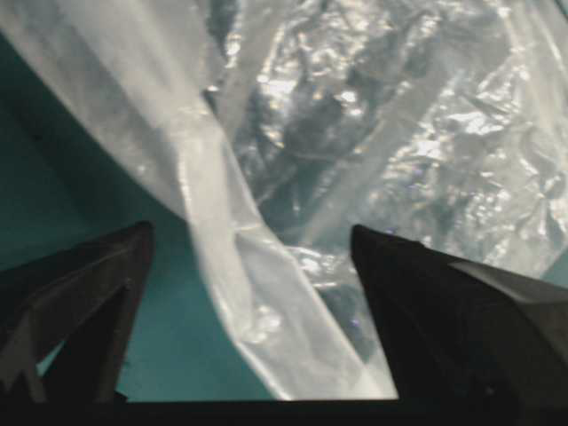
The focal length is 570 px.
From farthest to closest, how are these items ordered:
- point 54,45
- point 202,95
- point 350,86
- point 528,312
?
point 350,86 > point 202,95 > point 54,45 > point 528,312

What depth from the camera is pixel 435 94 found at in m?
0.230

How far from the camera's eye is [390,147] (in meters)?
0.220

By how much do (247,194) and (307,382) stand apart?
0.242 feet

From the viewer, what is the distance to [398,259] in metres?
0.120

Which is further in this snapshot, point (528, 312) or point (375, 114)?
point (375, 114)

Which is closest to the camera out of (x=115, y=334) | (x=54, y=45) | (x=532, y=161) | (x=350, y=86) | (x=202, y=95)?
(x=115, y=334)

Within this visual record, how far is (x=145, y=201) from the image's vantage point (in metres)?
0.169

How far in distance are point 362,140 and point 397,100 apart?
0.077 ft

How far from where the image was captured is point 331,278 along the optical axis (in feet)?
0.687

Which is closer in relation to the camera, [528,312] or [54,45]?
[528,312]

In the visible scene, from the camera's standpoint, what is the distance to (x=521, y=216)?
26.6cm

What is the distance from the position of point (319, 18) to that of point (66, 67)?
8.9 centimetres

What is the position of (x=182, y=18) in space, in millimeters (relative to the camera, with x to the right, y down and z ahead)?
(-28, -58, 171)

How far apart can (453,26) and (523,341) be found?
184 millimetres

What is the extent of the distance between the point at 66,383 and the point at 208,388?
73 mm

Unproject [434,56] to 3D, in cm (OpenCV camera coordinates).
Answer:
(6.5, -6.2, 22.8)

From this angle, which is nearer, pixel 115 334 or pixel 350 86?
pixel 115 334

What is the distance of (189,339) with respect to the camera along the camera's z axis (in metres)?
0.181

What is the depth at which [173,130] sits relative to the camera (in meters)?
0.173

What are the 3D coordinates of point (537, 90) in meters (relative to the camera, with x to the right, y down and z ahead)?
(0.125, -0.056, 0.266)

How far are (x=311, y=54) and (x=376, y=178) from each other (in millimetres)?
54

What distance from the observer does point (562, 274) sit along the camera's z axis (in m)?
0.287
